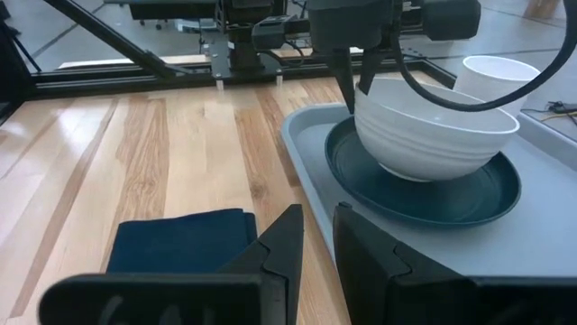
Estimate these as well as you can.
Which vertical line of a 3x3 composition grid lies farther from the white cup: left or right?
Left.
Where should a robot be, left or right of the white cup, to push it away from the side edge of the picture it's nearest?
Right.
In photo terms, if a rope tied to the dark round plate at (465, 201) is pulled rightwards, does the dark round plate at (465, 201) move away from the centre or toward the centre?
Away from the centre.
